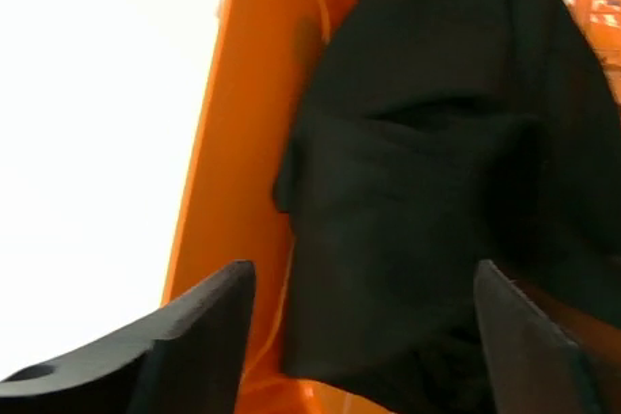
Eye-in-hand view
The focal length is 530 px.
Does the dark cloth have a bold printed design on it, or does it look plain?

It looks plain, with only folds and creases showing.

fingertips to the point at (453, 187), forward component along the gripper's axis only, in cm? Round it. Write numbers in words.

eight centimetres

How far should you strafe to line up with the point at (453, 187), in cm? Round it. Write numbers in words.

right: four centimetres

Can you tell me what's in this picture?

A gripper's two dark fingers are above a crumpled black cloth lying against an orange surface, with a bright white area on the left.

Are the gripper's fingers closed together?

No, they're apart.

